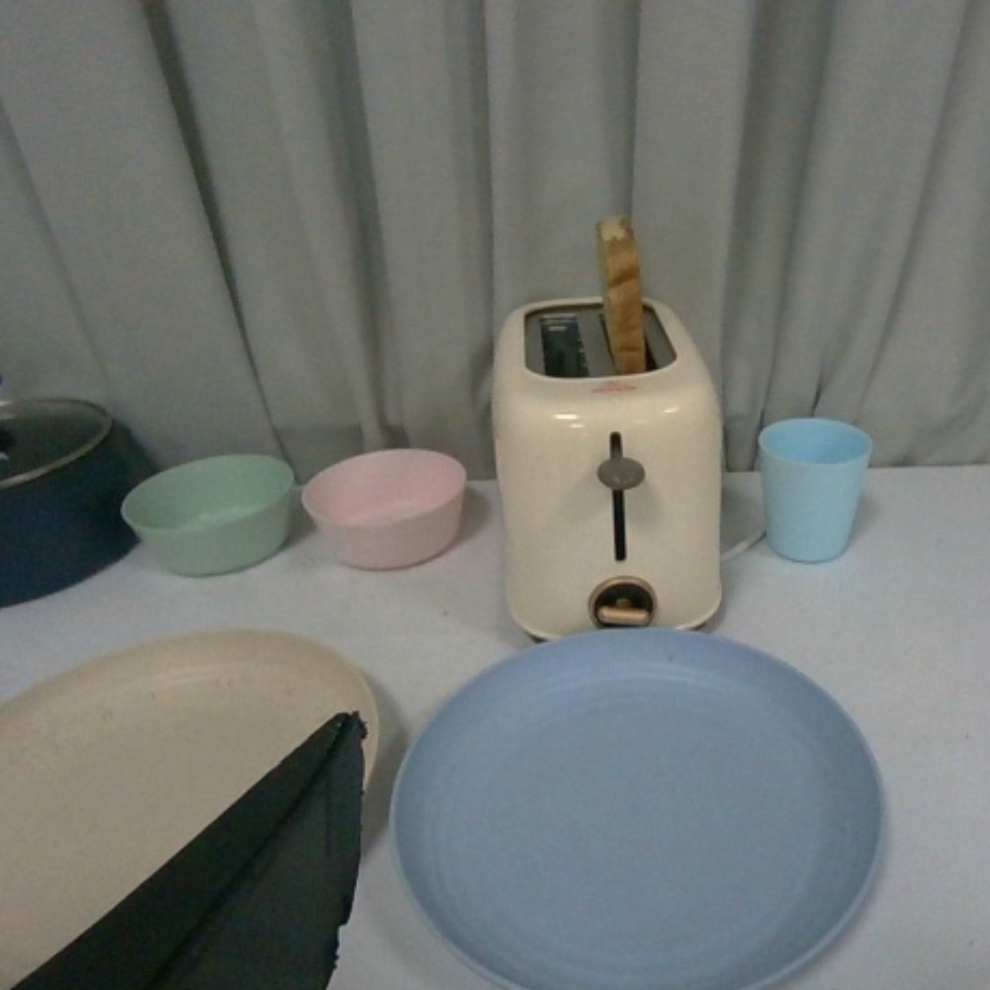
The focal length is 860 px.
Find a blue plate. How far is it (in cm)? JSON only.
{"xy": [634, 817], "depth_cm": 40.7}
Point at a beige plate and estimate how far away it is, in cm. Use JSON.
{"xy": [117, 797], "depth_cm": 42.7}
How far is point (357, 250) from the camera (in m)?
0.60
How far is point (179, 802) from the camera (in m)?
0.42
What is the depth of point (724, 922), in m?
0.36
